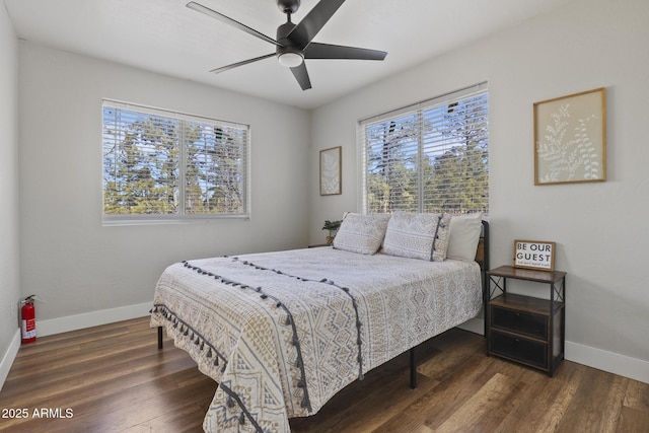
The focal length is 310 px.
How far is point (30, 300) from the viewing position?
9.02 feet

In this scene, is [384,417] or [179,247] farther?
[179,247]

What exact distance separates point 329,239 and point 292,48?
7.88 ft

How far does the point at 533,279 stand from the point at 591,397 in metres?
0.73

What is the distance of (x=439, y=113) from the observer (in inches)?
126

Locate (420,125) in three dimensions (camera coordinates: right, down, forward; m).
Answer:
(1.04, -0.99, 3.36)

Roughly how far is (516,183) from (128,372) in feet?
10.9

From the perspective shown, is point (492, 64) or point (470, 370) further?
point (492, 64)

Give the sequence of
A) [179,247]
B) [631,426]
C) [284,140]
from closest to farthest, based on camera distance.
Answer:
[631,426], [179,247], [284,140]

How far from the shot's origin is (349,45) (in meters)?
2.83

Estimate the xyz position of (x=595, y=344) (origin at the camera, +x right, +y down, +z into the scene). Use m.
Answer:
(1.95, 0.92, 2.23)

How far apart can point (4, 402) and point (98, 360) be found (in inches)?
21.9

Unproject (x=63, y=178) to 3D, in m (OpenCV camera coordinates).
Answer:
(-2.48, -0.36, 2.95)

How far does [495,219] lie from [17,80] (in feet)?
14.3

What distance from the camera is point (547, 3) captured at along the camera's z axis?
232cm

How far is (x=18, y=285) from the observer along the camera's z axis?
8.93ft

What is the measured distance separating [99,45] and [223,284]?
2.65 metres

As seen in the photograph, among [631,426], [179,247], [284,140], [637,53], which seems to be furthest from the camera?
[284,140]

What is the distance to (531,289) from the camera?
98.9 inches

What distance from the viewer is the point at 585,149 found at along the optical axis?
2246mm

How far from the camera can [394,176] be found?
3623mm

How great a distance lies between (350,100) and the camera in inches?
162

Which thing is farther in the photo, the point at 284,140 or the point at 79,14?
the point at 284,140
